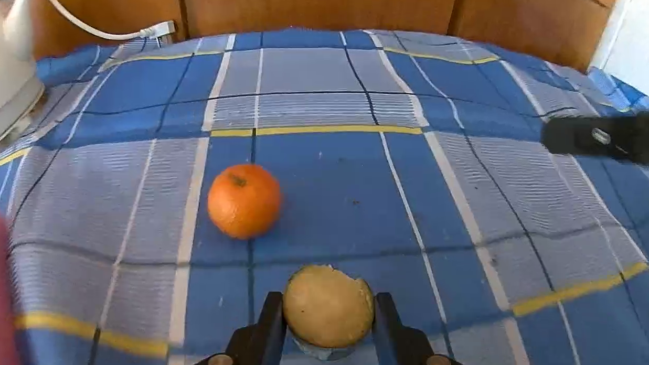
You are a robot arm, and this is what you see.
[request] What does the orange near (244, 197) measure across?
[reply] A gripper closing on the orange near (244, 197) needs an opening of about 0.038 m.
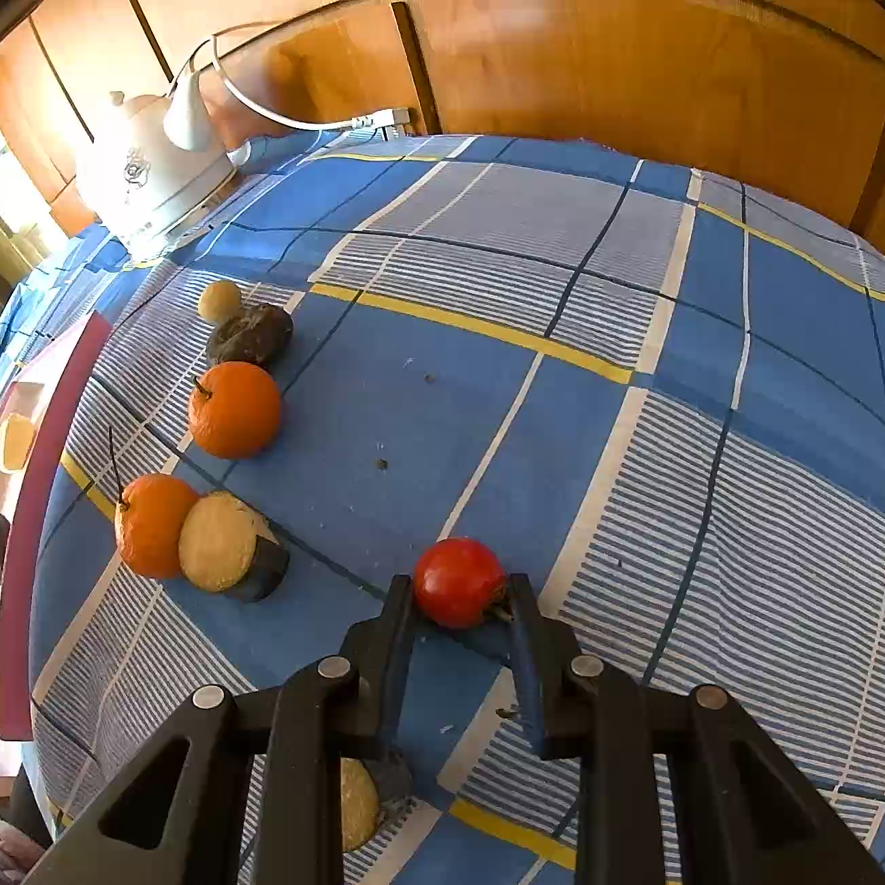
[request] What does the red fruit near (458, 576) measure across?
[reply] A gripper closing on the red fruit near (458, 576) needs an opening of about 0.022 m.
